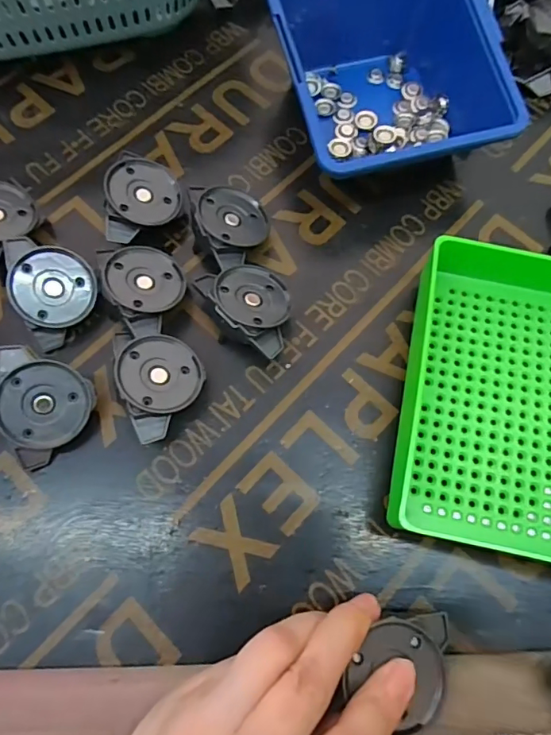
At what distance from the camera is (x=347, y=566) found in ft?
0.78

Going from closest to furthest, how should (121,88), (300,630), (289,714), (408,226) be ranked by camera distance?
(289,714)
(300,630)
(408,226)
(121,88)

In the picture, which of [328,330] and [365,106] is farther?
[365,106]

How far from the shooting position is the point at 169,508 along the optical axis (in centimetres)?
24.4

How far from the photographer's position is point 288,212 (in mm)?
299

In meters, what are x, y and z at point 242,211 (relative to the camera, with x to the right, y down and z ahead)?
(-0.019, -0.091, 0.282)

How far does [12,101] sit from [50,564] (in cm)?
29.3

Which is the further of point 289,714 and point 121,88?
point 121,88

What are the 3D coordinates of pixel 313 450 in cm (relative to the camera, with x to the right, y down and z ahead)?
(2.0, 4.3, 25.5)

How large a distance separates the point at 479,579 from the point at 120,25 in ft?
1.27

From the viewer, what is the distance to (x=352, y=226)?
29.8 cm

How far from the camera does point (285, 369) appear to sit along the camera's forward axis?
0.879ft

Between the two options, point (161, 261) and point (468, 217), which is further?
point (468, 217)

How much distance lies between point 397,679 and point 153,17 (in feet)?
1.30

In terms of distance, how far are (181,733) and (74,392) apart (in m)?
0.15

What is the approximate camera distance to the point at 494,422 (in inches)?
9.70

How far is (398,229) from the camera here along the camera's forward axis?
0.973 ft

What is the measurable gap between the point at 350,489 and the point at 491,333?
11.3 cm

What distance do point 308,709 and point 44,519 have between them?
0.15 m

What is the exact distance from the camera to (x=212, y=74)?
334 millimetres

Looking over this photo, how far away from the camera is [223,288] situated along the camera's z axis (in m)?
0.26

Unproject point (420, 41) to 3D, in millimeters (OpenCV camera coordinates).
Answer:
(102, -229, 338)

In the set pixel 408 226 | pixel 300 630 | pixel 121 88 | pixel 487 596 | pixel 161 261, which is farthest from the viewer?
pixel 121 88
